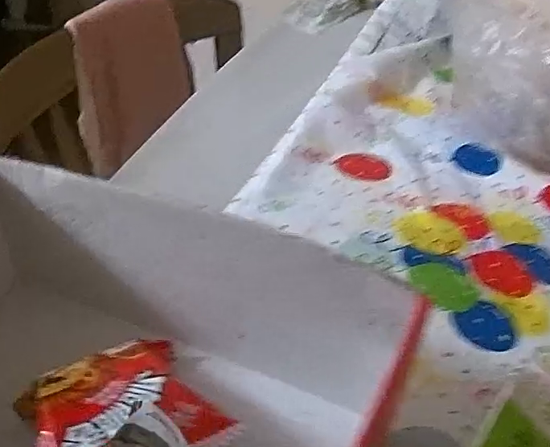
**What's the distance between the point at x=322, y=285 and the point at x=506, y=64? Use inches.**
12.9 in

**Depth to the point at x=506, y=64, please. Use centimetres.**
49.0 cm

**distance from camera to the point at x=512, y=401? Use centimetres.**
31.2 cm

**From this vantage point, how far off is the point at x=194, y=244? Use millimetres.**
310 mm

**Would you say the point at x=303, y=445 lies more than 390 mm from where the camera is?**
No

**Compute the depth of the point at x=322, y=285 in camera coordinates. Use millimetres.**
283 mm

